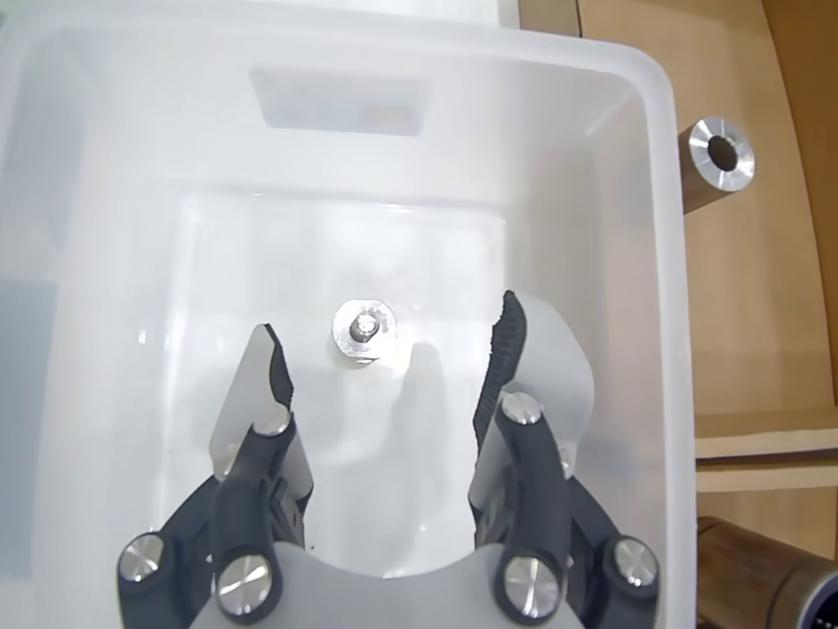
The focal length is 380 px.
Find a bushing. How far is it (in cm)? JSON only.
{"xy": [720, 158], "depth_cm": 17.6}
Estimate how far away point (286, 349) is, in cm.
18.8
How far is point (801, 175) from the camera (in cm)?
23.7
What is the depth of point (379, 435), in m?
0.189
